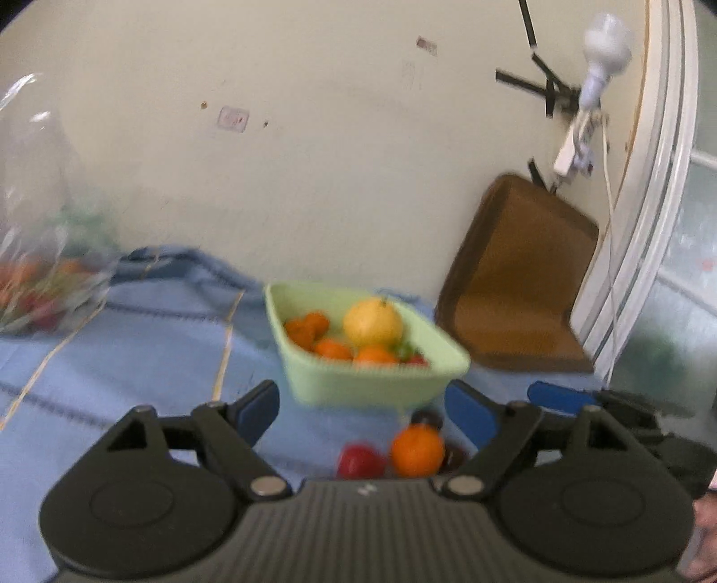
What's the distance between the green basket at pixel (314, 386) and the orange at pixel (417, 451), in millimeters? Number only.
86
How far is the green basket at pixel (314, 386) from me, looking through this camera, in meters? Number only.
0.235
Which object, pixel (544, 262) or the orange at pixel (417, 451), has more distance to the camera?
pixel (544, 262)
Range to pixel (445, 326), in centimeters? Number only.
49.4
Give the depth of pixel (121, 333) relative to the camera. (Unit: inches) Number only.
9.6
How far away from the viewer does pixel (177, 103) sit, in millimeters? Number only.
272
